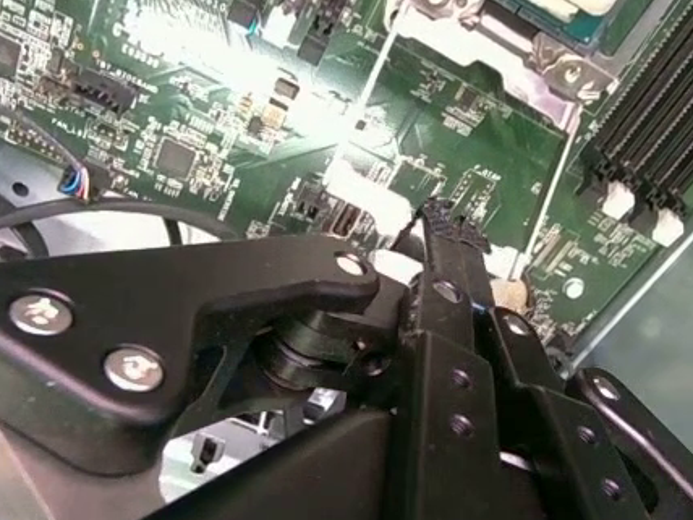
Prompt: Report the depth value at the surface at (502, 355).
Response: Approximately 0.112 metres

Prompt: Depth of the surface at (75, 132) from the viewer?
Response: Approximately 0.216 metres

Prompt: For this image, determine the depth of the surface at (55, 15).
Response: Approximately 0.197 metres

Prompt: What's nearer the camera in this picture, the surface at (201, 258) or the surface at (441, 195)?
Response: The surface at (201, 258)

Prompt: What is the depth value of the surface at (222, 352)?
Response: Approximately 0.098 metres

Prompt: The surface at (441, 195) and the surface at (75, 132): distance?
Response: Approximately 0.122 metres

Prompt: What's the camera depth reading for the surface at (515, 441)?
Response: Approximately 0.098 metres

